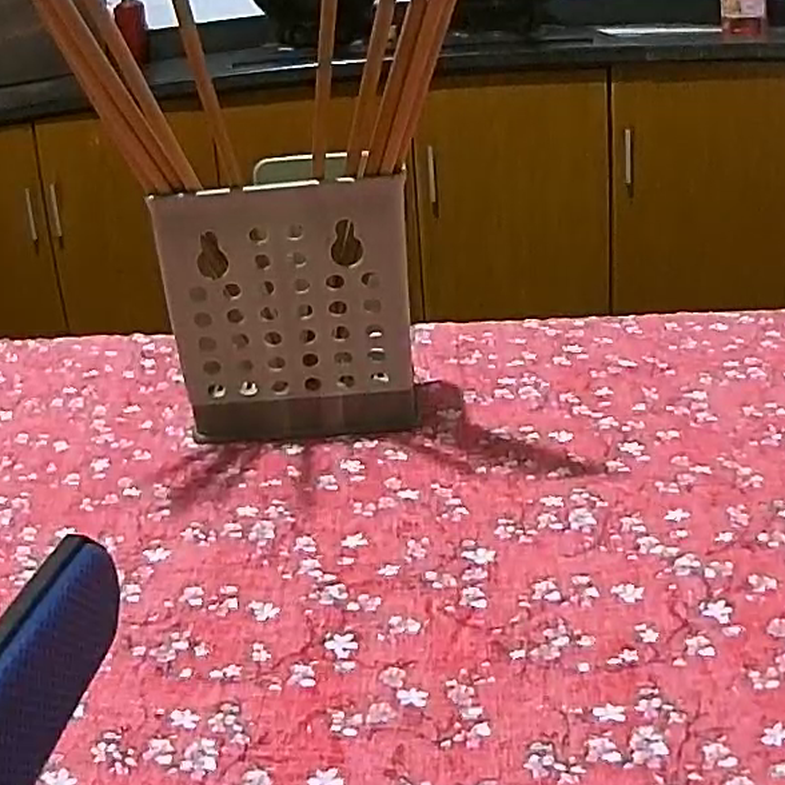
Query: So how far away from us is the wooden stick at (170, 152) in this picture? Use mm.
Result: 375 millimetres
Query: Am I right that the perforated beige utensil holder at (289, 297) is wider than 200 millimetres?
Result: No
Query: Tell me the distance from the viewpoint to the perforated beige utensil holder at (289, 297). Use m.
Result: 0.417 metres
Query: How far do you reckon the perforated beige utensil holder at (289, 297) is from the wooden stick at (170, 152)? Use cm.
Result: 9.6 centimetres
